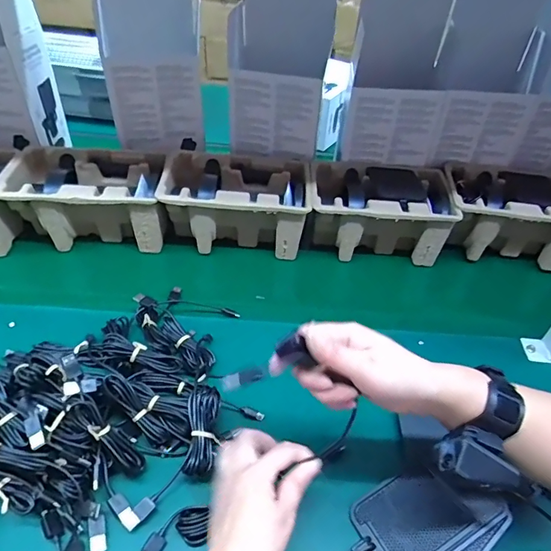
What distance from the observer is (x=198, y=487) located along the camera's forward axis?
436 mm

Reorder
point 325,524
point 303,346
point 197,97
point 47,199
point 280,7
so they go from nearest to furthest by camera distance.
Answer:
point 303,346 → point 325,524 → point 47,199 → point 280,7 → point 197,97

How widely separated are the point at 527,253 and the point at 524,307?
3.80 inches

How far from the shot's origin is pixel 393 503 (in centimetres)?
43.1

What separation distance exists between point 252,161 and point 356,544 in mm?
554

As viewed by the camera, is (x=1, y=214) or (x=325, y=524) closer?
(x=325, y=524)

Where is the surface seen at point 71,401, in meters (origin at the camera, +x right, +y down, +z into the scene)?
(-0.204, 0.127, 0.447)

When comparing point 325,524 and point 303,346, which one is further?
point 325,524

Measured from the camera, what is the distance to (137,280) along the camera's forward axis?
2.352ft

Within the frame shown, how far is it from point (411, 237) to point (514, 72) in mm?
383

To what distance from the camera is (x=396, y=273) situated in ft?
2.454

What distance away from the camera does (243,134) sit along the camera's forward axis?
2.513 feet

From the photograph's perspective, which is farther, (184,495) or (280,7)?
(280,7)

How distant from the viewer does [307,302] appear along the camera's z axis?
75.4 cm

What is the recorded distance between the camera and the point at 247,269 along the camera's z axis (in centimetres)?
72.8

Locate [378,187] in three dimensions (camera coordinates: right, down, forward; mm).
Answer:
(162, -137, 687)

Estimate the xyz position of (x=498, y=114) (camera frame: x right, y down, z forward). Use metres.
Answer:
(0.360, -0.259, 0.700)

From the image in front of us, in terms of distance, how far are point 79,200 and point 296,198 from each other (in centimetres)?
31.2

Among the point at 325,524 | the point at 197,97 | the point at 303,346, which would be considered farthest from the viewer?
the point at 197,97

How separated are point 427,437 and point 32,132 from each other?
0.771 m

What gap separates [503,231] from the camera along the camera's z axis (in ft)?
2.239

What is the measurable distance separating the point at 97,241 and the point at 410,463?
0.566 meters

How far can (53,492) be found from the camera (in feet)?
1.363
